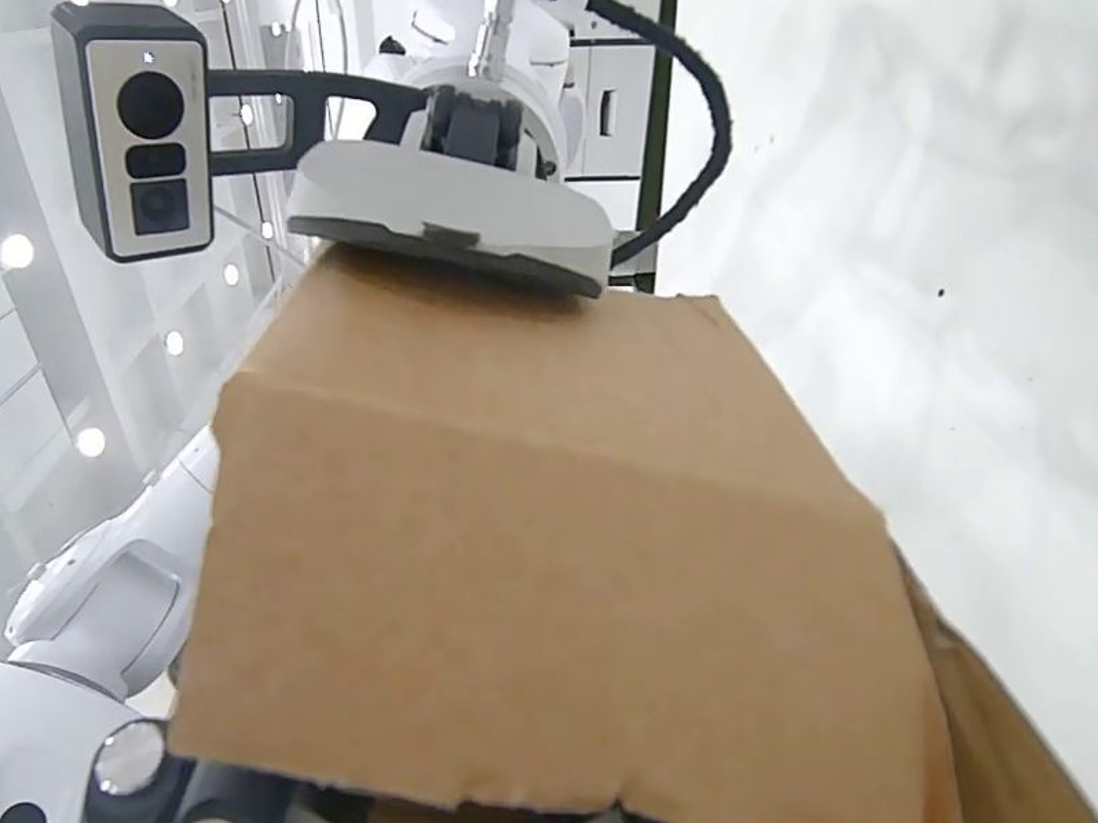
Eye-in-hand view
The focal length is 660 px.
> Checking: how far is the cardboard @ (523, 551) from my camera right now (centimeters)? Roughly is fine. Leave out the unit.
7
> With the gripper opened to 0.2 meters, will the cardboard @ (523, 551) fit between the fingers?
yes
